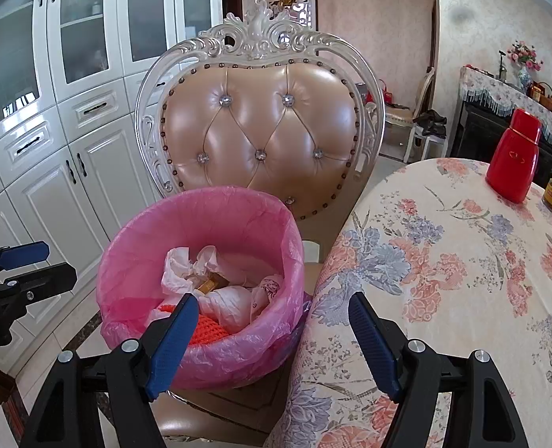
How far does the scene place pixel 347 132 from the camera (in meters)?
0.479

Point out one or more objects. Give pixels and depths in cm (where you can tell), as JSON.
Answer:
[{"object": "red flask", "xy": [514, 160]}, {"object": "ornate padded chair", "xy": [264, 121], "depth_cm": 44.8}, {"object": "pink liner bag", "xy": [201, 220], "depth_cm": 35.2}, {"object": "floral cloth", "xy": [470, 271], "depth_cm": 25.4}]

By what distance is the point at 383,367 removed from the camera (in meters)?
0.068

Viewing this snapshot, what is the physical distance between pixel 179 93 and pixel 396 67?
377.6 cm

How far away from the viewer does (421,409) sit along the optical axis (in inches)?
1.62

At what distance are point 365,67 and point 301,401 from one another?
0.568 meters

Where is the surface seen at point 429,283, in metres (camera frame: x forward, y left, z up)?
(0.247, -0.185, -0.069)

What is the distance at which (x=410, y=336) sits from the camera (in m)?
0.197

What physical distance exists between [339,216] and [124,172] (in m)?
1.138

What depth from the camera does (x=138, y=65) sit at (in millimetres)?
929

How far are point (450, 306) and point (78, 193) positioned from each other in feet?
4.509

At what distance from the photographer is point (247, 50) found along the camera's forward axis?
1.373ft

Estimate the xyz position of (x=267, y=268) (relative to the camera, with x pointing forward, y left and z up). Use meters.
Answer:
(0.376, 0.014, -0.069)

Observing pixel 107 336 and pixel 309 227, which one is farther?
pixel 309 227

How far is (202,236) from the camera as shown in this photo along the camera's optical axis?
0.370 meters

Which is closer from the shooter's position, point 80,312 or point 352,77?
point 352,77

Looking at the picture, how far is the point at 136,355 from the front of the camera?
0.063 m

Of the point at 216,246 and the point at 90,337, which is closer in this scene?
the point at 216,246
